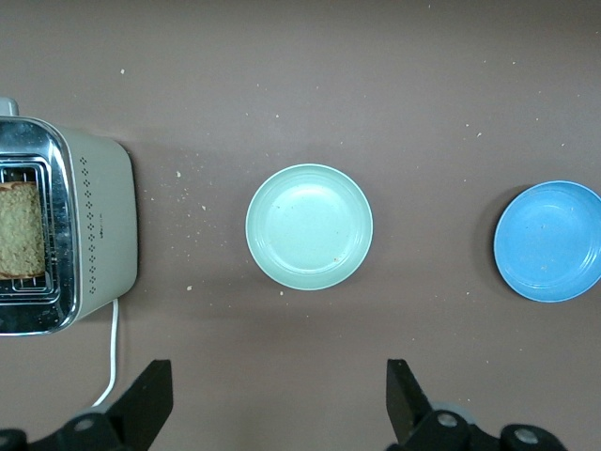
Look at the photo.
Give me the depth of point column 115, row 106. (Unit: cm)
Approximately 56.3 cm.
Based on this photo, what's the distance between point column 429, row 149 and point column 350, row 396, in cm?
Approximately 43.1 cm.
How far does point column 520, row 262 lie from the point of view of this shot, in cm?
Approximately 59.0 cm.
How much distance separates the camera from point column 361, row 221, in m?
Approximately 0.574 m.
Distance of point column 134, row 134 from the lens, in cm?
Approximately 56.8 cm.
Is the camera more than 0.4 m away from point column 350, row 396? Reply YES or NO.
YES.
